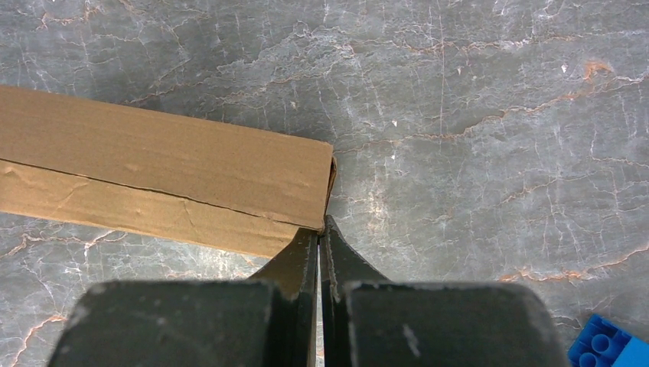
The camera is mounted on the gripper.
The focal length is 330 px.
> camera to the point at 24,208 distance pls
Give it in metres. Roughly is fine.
0.15 metres
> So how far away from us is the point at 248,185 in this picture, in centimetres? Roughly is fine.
14 centimetres
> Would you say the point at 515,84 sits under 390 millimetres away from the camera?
yep
